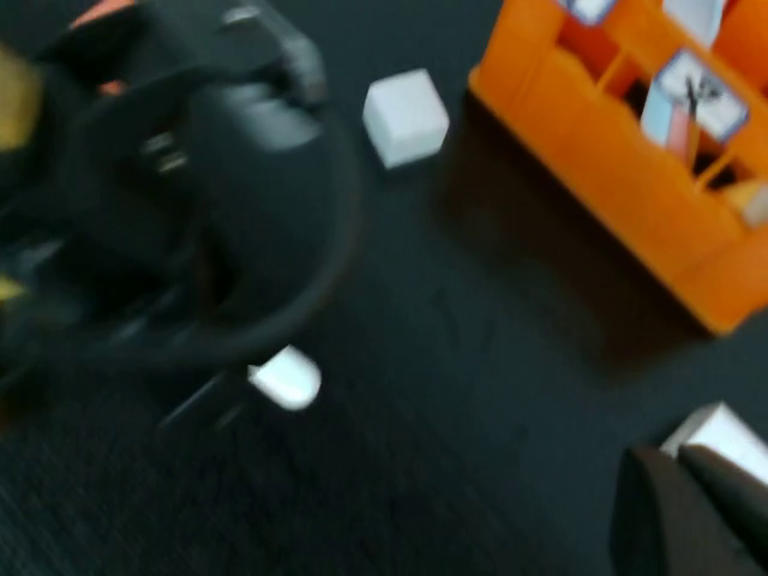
the white cube physical width:
4 cm
the white cube z-depth:
38 cm
